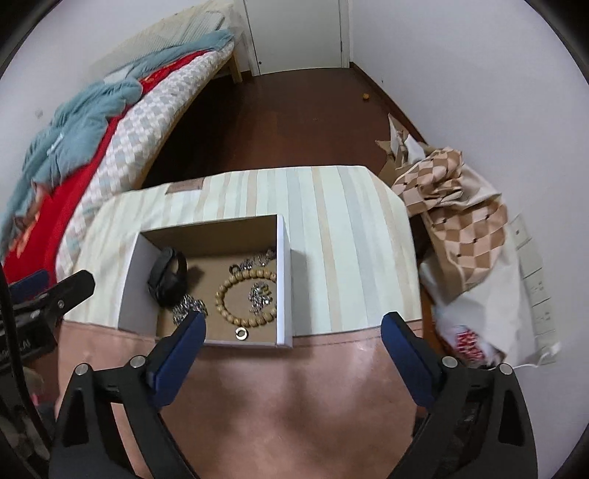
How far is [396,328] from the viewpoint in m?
0.088

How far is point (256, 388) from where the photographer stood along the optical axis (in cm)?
20.4

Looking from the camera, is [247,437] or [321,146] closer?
[247,437]

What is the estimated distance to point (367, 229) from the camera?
10.71 inches

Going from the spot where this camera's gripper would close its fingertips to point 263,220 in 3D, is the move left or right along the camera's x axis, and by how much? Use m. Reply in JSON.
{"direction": "left", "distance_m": 0.029}

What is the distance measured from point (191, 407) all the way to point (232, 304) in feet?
0.447

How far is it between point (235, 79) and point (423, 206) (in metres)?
2.028

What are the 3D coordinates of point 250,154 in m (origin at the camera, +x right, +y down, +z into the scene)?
(-0.213, -0.480, 1.059)

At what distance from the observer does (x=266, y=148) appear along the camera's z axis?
1.069m

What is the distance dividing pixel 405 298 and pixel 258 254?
18.1 cm

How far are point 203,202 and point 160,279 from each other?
0.151 meters

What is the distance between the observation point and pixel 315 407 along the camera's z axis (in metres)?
0.189

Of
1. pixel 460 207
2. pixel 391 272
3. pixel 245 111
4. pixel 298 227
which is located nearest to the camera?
pixel 391 272

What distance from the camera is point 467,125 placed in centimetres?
55.2

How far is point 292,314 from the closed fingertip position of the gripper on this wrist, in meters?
0.113

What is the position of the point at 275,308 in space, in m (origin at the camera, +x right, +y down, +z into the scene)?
(-0.018, 0.062, 0.237)

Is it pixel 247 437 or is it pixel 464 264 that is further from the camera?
pixel 464 264

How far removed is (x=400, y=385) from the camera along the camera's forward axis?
7.41 inches

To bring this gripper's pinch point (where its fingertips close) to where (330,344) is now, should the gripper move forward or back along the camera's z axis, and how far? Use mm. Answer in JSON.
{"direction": "forward", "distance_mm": 90}

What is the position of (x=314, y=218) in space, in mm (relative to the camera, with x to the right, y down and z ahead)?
(28, -41, 290)

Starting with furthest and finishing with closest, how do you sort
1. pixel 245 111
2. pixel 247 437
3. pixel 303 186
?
1. pixel 245 111
2. pixel 303 186
3. pixel 247 437

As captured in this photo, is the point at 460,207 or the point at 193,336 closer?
the point at 193,336

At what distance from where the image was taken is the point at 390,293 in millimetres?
235

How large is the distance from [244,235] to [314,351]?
0.470 feet

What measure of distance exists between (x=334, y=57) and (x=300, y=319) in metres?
2.308

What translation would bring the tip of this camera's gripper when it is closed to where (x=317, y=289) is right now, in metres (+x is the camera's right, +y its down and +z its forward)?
(0.026, 0.006, 0.119)

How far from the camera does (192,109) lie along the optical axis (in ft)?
4.781
